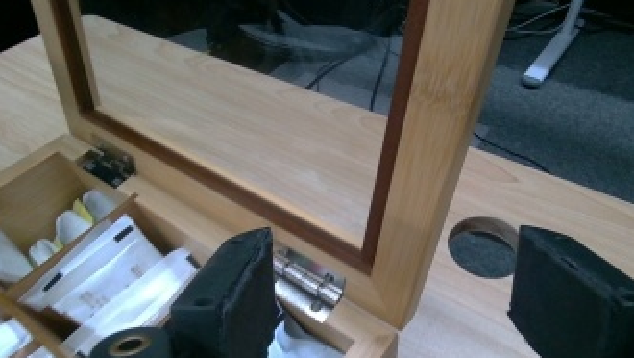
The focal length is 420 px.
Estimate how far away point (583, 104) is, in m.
1.40
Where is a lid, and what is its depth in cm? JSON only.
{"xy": [341, 172], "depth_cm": 16.2}
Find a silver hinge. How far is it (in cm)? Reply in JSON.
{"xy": [310, 287], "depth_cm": 17.4}
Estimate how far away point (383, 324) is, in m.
0.16
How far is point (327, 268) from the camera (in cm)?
16.9
